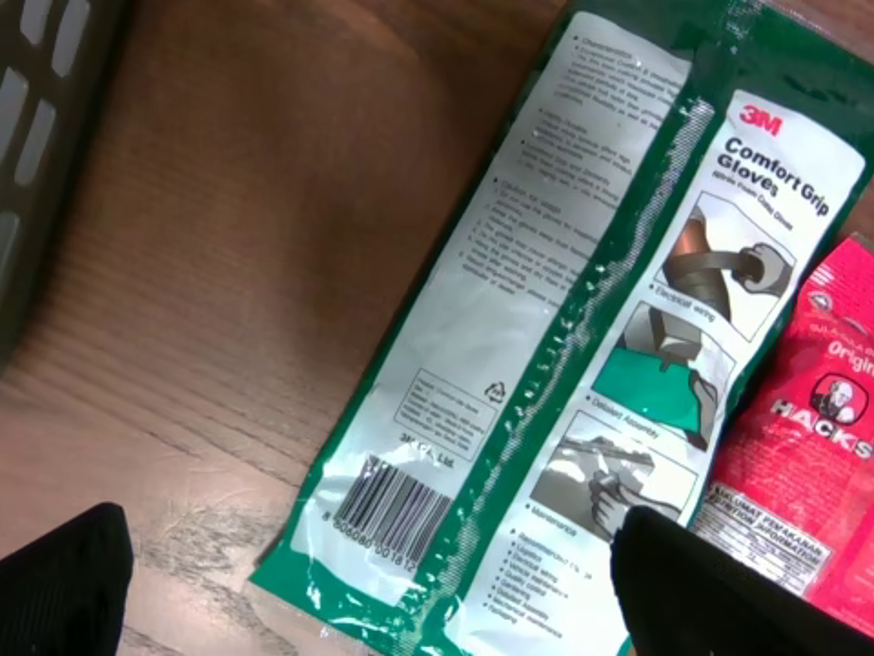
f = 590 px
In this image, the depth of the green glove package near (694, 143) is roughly 22.6 cm.
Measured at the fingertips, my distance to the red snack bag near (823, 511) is 20.3 cm.
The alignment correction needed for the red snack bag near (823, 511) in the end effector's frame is 16.4 cm right and 7.9 cm down.
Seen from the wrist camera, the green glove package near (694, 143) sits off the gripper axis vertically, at 3.7 cm up.
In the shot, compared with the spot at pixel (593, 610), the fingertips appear higher.
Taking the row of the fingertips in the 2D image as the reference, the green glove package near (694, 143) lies above it.
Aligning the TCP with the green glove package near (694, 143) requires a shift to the right.
